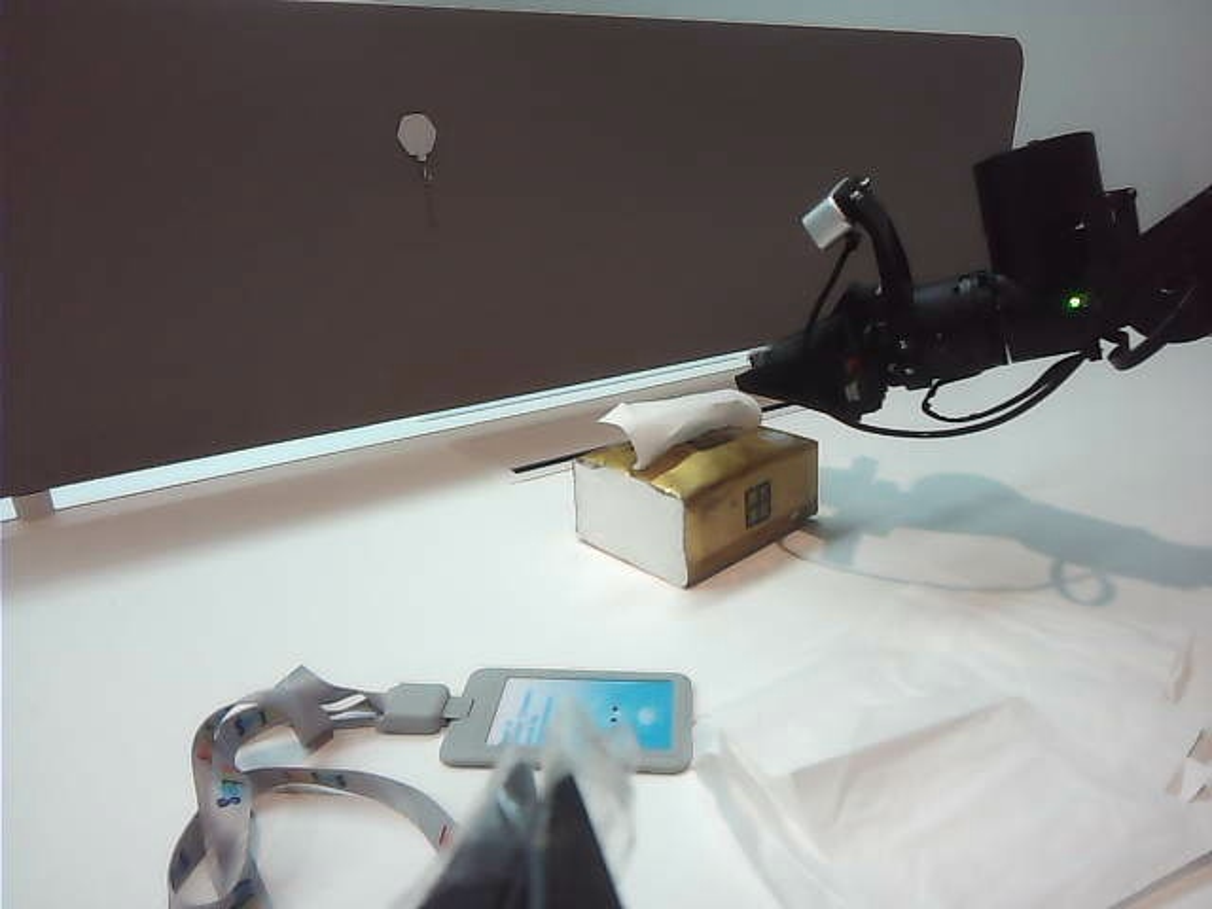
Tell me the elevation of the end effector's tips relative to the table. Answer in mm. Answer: 186
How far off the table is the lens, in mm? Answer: 255
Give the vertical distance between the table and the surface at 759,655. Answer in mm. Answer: 0
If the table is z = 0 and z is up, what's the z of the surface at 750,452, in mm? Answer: 60
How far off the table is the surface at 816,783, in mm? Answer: 17
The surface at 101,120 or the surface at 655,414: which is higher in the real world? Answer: surface at 101,120
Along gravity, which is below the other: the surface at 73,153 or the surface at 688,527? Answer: surface at 688,527
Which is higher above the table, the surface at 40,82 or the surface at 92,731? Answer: surface at 40,82
